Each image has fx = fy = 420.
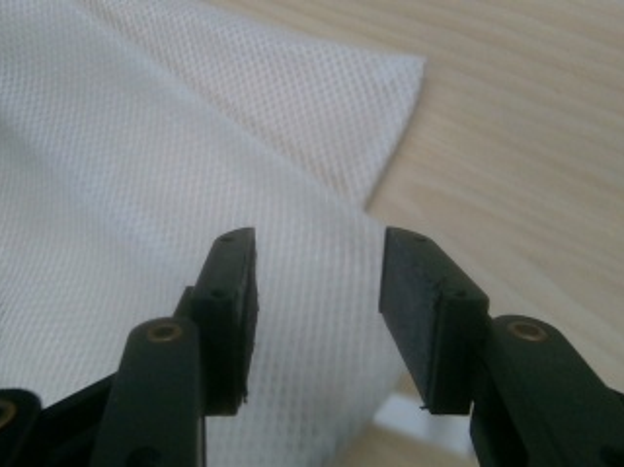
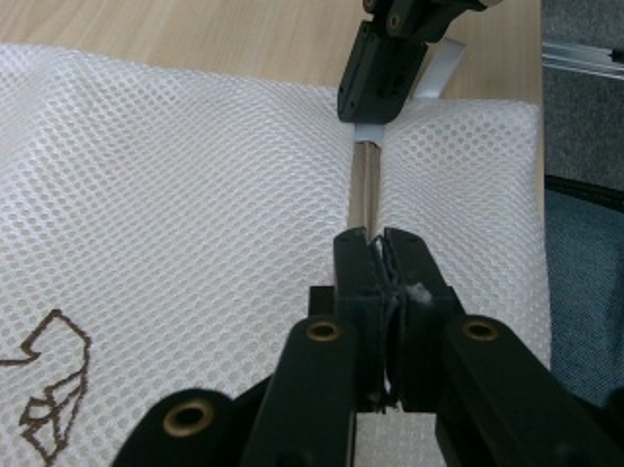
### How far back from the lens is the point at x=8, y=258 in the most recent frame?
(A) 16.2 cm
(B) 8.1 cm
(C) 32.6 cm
A

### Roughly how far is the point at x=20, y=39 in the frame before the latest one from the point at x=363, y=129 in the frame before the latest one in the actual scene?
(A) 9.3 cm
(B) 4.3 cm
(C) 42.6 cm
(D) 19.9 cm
D

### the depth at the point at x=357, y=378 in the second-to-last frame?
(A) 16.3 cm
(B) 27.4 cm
A

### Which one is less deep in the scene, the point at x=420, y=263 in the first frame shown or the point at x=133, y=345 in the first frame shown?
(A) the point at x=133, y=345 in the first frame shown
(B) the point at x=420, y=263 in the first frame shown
A

